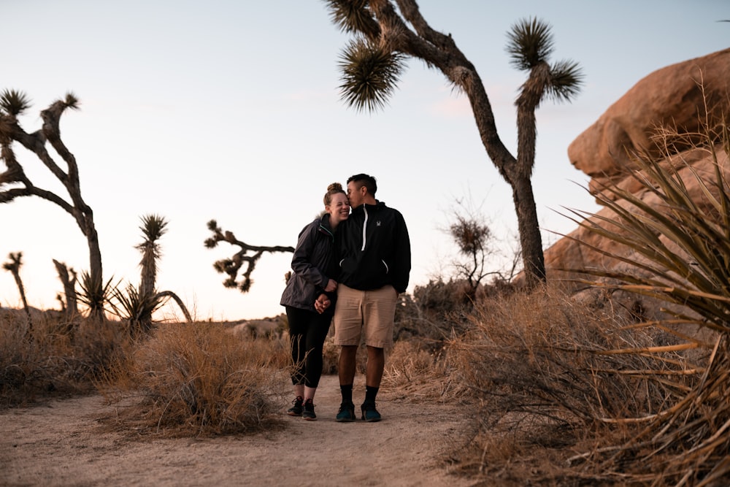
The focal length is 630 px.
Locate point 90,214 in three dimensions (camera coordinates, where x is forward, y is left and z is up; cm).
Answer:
(1568, 682, 72)

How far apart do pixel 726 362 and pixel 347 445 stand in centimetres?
258

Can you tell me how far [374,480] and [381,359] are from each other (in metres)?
1.90

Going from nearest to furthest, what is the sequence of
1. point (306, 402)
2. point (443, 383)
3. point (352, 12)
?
point (306, 402) < point (443, 383) < point (352, 12)

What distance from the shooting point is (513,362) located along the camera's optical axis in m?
4.22

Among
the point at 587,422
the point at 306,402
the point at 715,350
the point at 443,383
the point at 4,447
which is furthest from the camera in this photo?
the point at 443,383

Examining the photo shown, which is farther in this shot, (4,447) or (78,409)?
(78,409)

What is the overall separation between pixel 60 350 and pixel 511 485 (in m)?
6.88

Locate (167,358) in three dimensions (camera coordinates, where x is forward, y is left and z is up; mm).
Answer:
(5301, 1656, -967)

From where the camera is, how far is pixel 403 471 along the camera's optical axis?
150 inches

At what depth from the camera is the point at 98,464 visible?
4059mm

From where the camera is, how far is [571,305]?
5480 millimetres

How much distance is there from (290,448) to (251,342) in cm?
250

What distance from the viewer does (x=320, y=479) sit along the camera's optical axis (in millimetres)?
3748

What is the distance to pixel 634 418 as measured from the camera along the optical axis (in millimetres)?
3471

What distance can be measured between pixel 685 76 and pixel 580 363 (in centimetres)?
1328

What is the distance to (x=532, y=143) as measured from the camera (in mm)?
12172

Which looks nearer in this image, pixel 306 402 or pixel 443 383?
pixel 306 402

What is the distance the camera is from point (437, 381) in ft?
24.9

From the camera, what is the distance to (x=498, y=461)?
3.48 meters

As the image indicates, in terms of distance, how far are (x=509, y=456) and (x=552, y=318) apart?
2.77 meters

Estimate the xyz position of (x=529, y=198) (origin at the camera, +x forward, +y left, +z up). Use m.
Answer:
(12.08, -3.14, 0.86)

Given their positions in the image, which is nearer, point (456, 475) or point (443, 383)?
point (456, 475)
